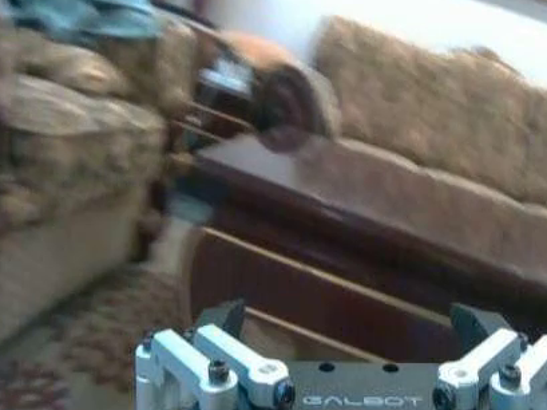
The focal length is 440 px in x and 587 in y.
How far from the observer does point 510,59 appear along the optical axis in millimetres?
2603

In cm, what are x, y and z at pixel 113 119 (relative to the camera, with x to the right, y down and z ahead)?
(-42.7, -17.5, 122.0)

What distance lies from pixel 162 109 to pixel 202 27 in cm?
88.2

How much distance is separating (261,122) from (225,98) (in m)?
0.23

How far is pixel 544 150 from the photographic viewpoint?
231.3 centimetres

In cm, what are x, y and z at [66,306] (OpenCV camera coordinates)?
(-59.7, 21.7, 136.0)

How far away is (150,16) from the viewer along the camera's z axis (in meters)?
1.50

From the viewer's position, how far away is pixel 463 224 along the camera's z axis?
924 mm

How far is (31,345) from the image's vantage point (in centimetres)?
119.9

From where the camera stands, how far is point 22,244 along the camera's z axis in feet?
3.49

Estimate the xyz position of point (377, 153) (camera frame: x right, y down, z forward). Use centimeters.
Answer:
(54.9, -20.5, 222.5)

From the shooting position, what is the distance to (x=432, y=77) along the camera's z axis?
8.058ft

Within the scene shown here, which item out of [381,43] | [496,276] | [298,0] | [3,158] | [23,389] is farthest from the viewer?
[298,0]

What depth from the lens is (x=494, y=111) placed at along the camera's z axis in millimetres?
2382

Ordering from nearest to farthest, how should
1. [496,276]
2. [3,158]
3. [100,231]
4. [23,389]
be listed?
1. [496,276]
2. [3,158]
3. [23,389]
4. [100,231]

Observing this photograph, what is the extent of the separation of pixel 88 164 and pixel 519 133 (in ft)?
7.42

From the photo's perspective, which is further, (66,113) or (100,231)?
(100,231)

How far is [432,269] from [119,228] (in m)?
1.03

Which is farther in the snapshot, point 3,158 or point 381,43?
point 381,43

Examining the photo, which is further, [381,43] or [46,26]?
[381,43]

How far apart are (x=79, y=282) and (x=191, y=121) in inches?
38.36

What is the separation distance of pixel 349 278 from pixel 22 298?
31.66 inches

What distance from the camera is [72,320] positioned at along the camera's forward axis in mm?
1317
